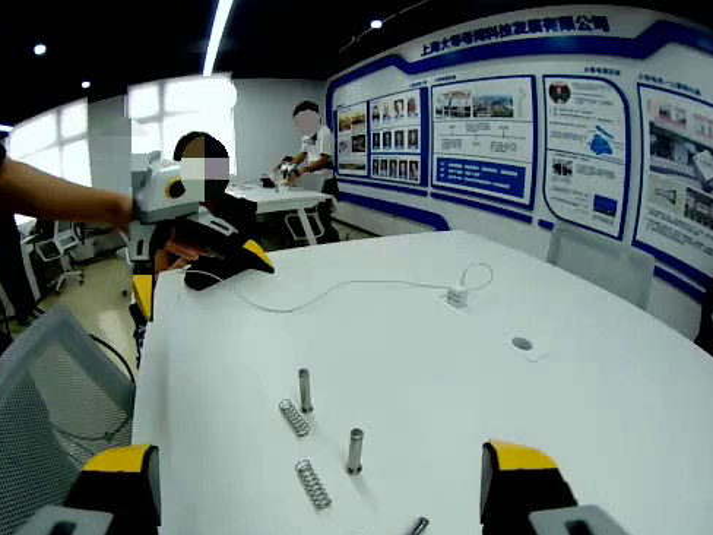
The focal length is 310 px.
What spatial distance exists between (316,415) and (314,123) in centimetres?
284.7

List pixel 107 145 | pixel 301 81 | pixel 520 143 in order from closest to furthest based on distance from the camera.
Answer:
pixel 520 143 < pixel 107 145 < pixel 301 81

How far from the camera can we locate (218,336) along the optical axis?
0.467 metres

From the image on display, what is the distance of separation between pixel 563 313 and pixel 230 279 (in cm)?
79.5

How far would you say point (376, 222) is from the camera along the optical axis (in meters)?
4.169

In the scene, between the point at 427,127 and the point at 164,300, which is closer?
the point at 164,300

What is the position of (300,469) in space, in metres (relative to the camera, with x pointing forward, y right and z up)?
(0.243, -0.050, -0.192)

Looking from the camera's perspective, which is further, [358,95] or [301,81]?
[301,81]

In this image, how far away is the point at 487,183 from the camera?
7.922 ft

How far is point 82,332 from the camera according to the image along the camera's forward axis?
0.272 m

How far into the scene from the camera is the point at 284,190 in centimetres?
288.0

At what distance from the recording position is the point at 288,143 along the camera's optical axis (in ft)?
15.309

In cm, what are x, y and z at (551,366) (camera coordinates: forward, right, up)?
(40.9, 32.2, -14.7)

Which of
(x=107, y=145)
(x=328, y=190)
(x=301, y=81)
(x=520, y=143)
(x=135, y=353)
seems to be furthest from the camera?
(x=301, y=81)

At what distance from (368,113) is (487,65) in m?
2.005

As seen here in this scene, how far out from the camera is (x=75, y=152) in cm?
296.3

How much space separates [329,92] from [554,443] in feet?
17.718

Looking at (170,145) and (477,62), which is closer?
(477,62)

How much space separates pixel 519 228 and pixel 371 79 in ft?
8.909

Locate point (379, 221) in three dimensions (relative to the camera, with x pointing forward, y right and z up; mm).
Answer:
(4076, 306, 615)

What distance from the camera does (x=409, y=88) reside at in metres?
2.957

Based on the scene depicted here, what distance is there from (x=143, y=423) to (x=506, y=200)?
259.8cm

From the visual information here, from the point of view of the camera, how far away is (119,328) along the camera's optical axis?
1834 millimetres
